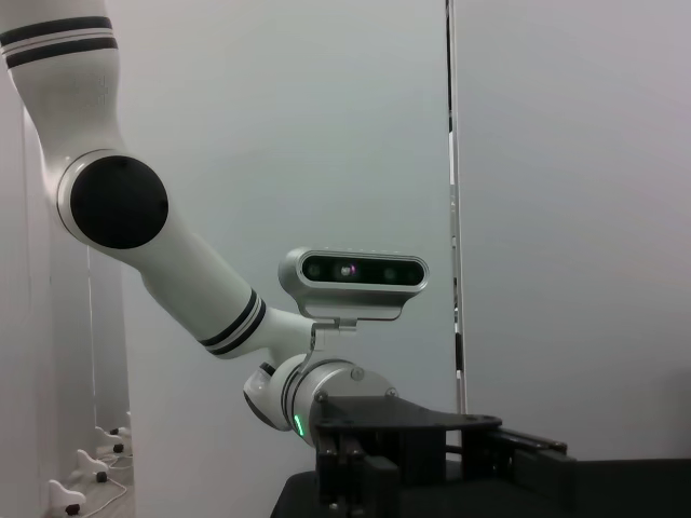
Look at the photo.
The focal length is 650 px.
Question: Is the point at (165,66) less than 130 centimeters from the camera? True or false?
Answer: true

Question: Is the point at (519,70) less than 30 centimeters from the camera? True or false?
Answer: false

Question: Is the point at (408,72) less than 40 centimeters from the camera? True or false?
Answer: false

